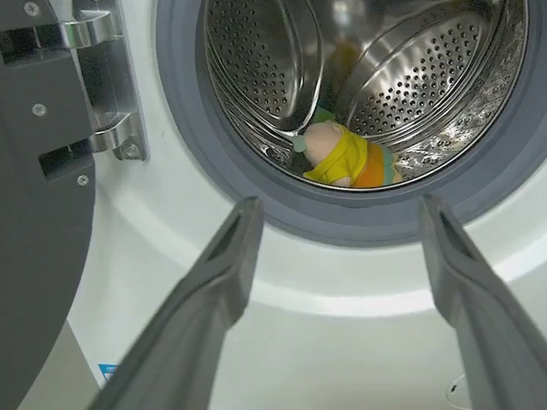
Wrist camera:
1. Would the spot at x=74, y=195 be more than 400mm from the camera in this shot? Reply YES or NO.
NO
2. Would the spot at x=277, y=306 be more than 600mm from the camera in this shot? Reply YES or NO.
NO
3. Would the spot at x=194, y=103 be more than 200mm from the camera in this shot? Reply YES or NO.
YES
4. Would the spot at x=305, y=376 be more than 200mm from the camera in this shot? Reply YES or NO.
YES
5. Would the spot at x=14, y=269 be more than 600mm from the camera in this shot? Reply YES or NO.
NO
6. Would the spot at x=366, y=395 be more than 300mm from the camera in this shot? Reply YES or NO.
YES
